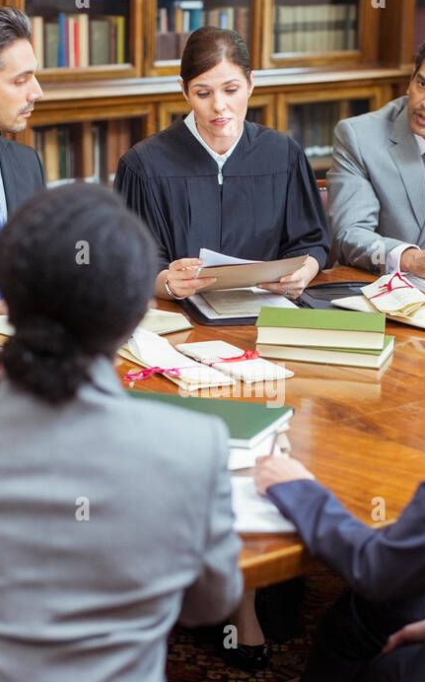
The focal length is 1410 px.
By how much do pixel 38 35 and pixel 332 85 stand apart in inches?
56.2

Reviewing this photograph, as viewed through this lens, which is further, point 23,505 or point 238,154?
point 238,154

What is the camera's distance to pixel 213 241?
3.53 meters

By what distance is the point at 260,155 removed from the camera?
3.58m

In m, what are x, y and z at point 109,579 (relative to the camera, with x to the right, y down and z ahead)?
(-0.10, 0.24, 1.42)

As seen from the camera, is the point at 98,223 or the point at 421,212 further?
the point at 421,212

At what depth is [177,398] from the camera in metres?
2.28

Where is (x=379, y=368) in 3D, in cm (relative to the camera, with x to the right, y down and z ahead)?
(31, 5, 266)

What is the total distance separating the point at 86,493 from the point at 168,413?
135 mm

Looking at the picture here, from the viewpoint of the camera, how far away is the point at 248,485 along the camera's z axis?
6.66ft

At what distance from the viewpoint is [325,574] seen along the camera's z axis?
11.4 feet

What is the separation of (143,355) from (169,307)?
444mm

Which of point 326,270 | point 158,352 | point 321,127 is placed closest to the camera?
point 158,352

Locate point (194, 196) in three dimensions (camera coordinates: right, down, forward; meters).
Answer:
(-0.04, -0.35, 3.50)

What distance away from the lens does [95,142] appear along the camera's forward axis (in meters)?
5.36

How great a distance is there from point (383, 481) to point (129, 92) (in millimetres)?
3414

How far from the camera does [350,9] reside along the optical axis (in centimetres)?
617

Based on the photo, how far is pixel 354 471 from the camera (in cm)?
214

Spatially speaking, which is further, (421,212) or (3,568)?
(421,212)

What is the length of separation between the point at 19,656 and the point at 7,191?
196 centimetres

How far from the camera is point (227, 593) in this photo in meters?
1.59

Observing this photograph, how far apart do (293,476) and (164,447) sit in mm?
535

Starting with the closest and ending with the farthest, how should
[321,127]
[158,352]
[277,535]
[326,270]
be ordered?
[277,535], [158,352], [326,270], [321,127]
